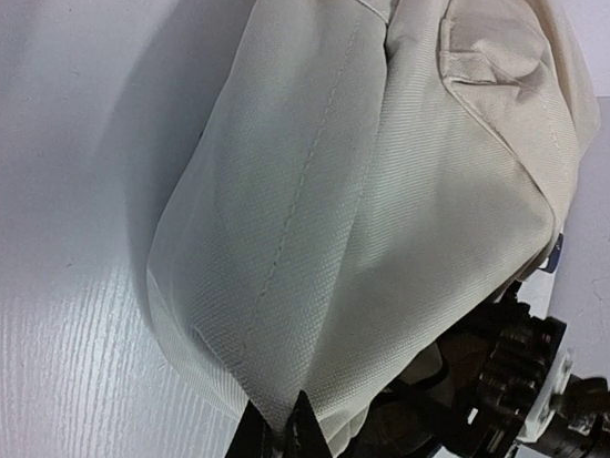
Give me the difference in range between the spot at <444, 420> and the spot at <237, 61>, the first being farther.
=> 5.5 cm
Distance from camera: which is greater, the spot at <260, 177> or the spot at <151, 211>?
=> The spot at <151, 211>
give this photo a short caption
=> gripper at a piece of beige cloth
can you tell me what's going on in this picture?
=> a close-up of beige fabric with stitched seams at the tips of a black gripper, over a pale surface, with some dark mechanical parts at the lower right.
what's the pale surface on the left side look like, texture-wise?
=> it has fine, streaky lines running along it, a bit like wood grain.
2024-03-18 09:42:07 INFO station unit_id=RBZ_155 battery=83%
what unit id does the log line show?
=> it's RBZ_155
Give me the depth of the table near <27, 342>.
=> 13.7 cm
